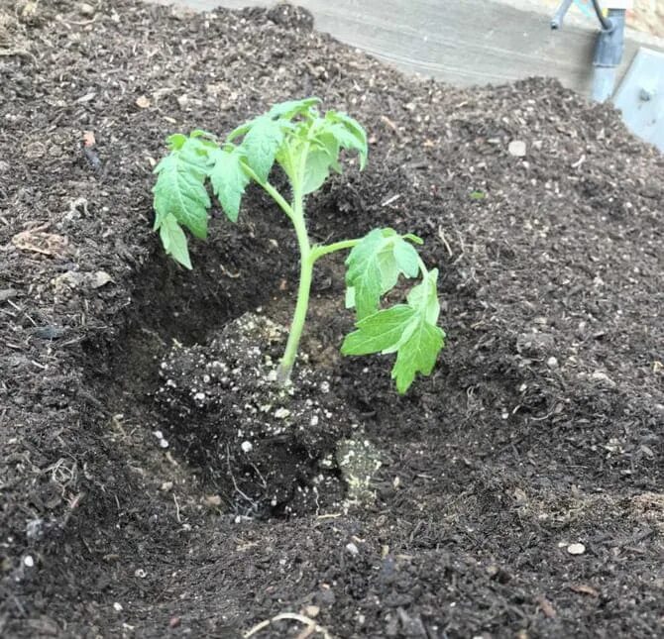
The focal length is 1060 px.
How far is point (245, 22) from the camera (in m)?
0.643
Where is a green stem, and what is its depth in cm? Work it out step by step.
Pixel: (303, 266)
Opposite edges: (285, 383), (307, 144)
Size in the image = √((307 - 285)² + (383 - 144)²) = 240 px
Real size ≈ 10.7 cm
Distance from the camera = focal length × real size / size in the image = 1060 × 10.7 / 240 = 47.3 cm
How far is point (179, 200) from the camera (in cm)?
43.5
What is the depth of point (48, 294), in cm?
47.4
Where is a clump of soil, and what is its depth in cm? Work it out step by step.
Pixel: (255, 420)
Opposite edges: (181, 345), (328, 505)
Size in the image = √((328 - 181)² + (505 - 345)²) = 217 px
Real size ≈ 10.2 cm
Distance from the camera = focal length × real size / size in the image = 1060 × 10.2 / 217 = 49.8 cm
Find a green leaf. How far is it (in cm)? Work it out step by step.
Pixel: (398, 340)
Opposite edges: (347, 335), (439, 350)
Size in the image = √((439 - 347)² + (350 - 335)²) = 93 px
Real size ≈ 3.7 cm
Distance from the camera = focal length × real size / size in the image = 1060 × 3.7 / 93 = 42.2 cm
